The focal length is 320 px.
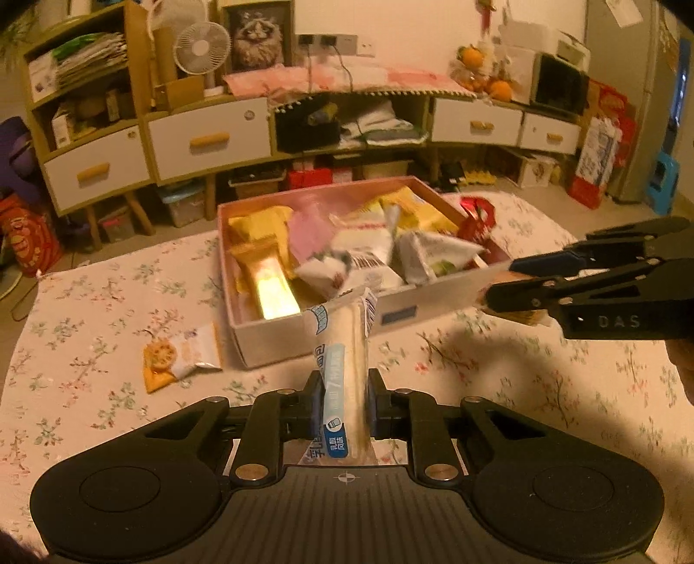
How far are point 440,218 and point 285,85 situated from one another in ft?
2.53

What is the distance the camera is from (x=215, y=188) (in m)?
0.97

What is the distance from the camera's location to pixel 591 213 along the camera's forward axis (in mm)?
1218

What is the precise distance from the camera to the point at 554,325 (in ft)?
0.90

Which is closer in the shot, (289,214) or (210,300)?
(210,300)

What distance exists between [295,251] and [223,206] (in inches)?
4.93

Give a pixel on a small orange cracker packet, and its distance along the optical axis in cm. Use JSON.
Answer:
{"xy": [178, 354], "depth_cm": 23.1}

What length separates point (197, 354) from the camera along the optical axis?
23.3 cm

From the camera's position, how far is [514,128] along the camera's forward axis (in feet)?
3.57

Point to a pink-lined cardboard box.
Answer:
[243,321]

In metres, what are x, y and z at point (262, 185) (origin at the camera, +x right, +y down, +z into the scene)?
(-0.284, -0.380, 1.003)

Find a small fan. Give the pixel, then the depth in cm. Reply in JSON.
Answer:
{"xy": [202, 46], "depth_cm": 68.3}

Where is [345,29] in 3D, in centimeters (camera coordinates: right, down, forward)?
(-0.7, -102.2, 90.9)

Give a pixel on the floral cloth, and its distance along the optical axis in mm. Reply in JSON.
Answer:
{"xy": [87, 347], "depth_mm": 241}

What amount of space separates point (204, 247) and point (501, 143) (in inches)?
49.59

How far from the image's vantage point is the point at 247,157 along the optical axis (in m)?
0.90

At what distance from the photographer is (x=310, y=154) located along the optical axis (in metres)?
0.96

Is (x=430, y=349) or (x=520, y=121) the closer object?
(x=430, y=349)

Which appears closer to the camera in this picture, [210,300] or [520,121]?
[210,300]

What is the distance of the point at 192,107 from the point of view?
72.3cm

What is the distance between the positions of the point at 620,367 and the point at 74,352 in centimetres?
54.6
